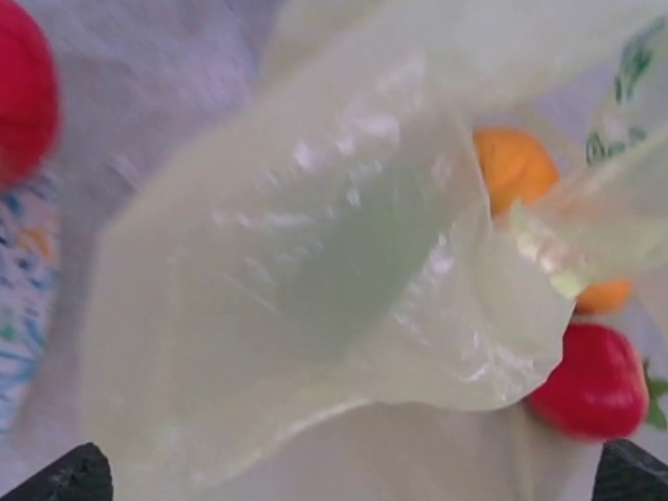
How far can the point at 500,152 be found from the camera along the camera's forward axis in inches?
11.77

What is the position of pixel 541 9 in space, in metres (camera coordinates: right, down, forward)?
(0.046, -0.053, 0.144)

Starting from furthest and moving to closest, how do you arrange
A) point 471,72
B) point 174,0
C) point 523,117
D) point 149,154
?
point 523,117 > point 174,0 > point 149,154 > point 471,72

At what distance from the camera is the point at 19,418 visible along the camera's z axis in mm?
212

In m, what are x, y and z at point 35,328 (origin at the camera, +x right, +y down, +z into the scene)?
(-0.098, 0.026, 0.217)

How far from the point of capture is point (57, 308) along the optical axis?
230 mm

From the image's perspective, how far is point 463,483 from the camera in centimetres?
30.0

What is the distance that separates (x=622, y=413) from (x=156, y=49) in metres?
0.274

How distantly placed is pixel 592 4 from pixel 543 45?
0.051 ft

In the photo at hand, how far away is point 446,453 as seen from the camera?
0.989 feet

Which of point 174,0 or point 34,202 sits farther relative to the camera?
point 174,0

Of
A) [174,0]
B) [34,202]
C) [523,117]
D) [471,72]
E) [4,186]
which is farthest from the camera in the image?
[523,117]

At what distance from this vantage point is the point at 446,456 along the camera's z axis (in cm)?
30.1

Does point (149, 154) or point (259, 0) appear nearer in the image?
point (149, 154)

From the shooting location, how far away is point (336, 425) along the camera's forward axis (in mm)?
275

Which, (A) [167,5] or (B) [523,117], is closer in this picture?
(A) [167,5]

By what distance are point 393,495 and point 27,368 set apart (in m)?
0.156

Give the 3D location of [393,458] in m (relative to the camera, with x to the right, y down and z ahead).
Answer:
(0.026, 0.091, 0.285)

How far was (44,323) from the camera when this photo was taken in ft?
0.718

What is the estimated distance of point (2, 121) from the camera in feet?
0.600

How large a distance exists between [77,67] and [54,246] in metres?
0.081

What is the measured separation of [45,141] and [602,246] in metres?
0.172

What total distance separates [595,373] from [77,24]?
28.2 cm
